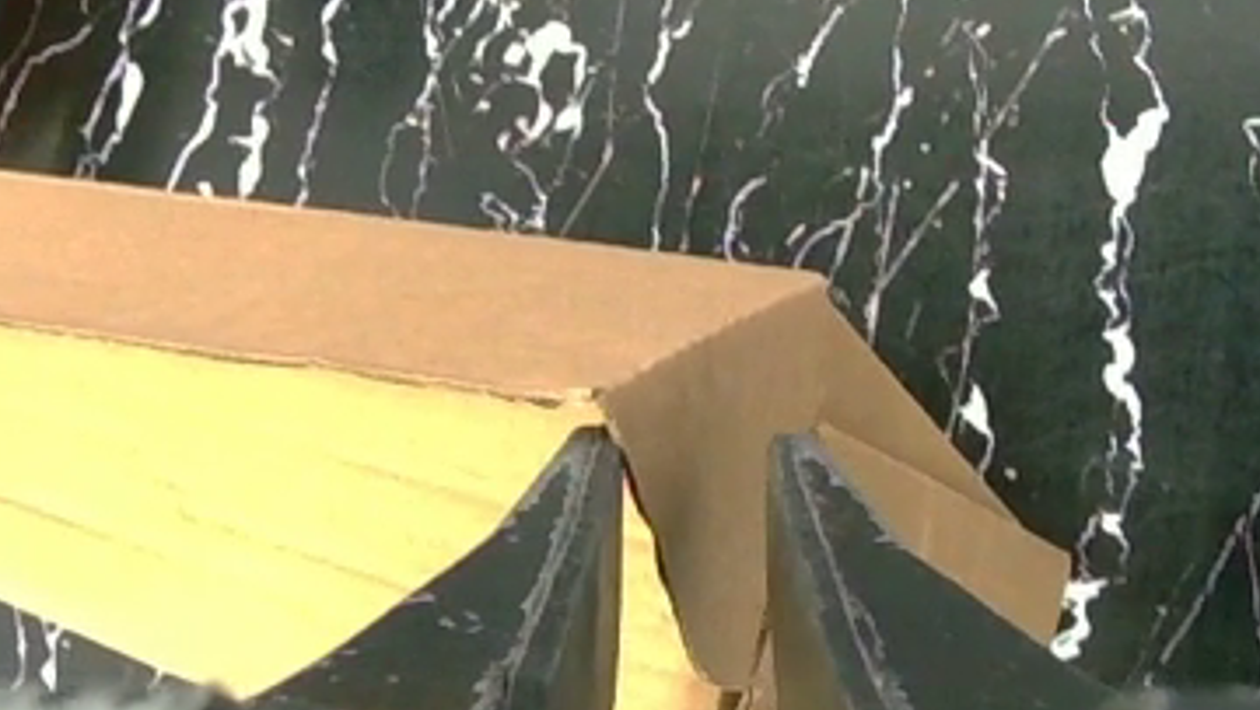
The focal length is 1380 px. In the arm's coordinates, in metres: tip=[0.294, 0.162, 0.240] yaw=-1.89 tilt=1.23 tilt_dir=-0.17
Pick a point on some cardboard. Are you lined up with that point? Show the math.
Cardboard: at (190, 424)
Where the gripper would land if lowered straight down: (1050, 621)
Error right in the picture: about -0.115 m
Error up in the picture: about 0.024 m
Picture right, in the arm's axes = (cos(yaw), sin(yaw)) = (cos(-1.89), sin(-1.89)) = (-0.314, -0.949)
Picture up, in the arm's axes = (-sin(yaw), cos(yaw)) = (0.949, -0.314)
Move = error right * picture right + error up * picture up = -0.115 * (-0.314, -0.949) + 0.024 * (0.949, -0.314) = (0.059, 0.102) m
New position = tip + move = (0.294, 0.162) + (0.059, 0.102) = (0.353, 0.264) m
Length of the move = sqrt(0.059^2 + 0.102^2) = 0.118 m
Lined up (within 0.02 m)? 0.118 >= 0.02, so no
